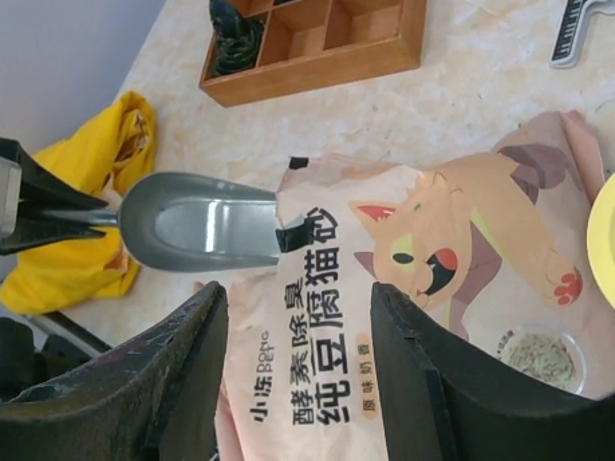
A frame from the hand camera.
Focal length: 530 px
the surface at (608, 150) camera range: 0.39 m
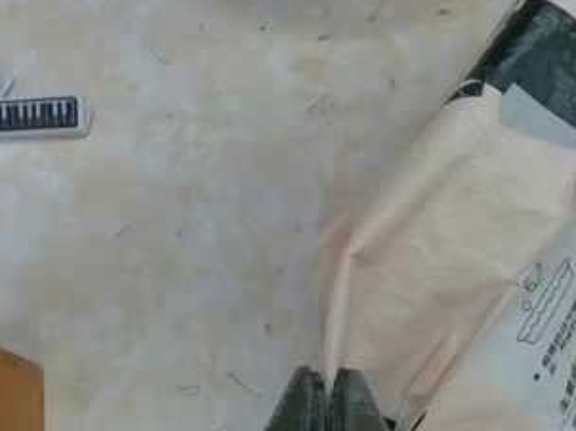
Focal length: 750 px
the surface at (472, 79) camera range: 0.15 m
